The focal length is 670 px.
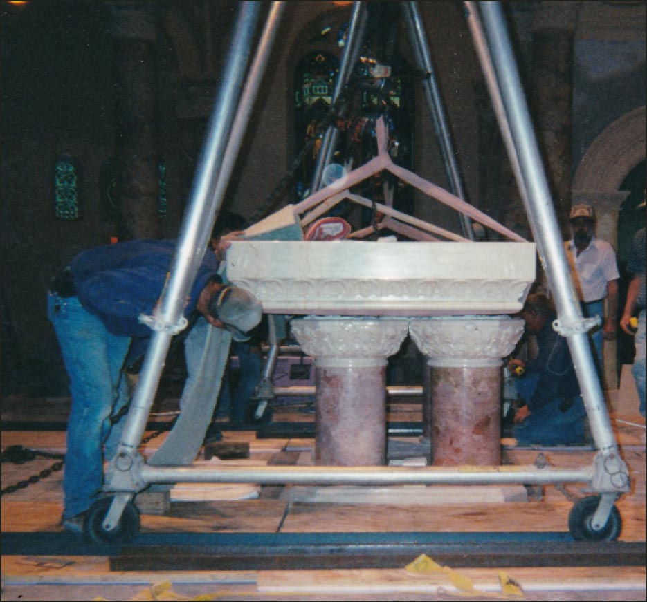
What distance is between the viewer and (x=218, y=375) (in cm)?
310

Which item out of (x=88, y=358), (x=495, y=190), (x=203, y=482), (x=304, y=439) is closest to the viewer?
(x=203, y=482)

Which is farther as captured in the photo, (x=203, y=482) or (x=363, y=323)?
(x=363, y=323)

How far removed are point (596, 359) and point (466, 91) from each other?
6529 millimetres

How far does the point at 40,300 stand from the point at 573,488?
876 cm

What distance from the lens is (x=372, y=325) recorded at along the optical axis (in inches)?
113

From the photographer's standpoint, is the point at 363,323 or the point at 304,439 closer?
the point at 363,323

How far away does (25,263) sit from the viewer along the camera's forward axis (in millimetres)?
10047

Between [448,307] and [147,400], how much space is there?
1.15 metres

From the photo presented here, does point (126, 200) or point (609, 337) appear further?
point (126, 200)

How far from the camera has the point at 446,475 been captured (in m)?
2.26

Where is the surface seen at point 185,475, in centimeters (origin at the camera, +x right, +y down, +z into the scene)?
(-47, 60, 229)

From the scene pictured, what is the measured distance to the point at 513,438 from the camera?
4.26 metres

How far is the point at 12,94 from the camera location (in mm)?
10250

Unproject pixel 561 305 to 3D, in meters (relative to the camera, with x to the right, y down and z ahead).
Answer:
(0.81, 0.01, 2.29)

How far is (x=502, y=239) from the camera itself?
301 inches

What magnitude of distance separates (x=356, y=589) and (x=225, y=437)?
2487mm

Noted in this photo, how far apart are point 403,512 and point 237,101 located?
5.78 ft

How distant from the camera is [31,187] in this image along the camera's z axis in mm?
10234

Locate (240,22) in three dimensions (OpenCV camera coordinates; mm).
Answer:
(-269, -902, 2170)

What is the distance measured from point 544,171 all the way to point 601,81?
280 inches

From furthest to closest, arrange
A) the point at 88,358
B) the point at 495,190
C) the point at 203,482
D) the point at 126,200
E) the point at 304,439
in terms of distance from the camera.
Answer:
1. the point at 495,190
2. the point at 126,200
3. the point at 304,439
4. the point at 88,358
5. the point at 203,482

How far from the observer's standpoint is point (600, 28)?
827 cm
